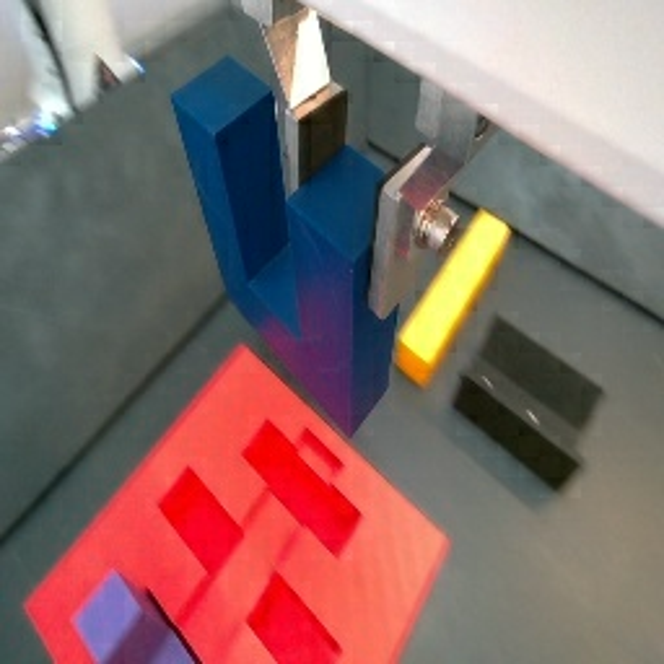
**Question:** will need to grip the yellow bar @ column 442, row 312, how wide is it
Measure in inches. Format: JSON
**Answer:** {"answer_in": 2}

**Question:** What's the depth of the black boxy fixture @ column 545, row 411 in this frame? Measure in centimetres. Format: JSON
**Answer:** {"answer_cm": 42}

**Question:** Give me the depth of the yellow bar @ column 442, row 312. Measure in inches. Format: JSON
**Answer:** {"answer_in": 18}

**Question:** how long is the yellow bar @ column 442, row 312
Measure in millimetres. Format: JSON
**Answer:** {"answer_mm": 202}

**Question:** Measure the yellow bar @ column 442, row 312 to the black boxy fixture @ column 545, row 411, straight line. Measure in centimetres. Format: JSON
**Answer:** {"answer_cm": 13}

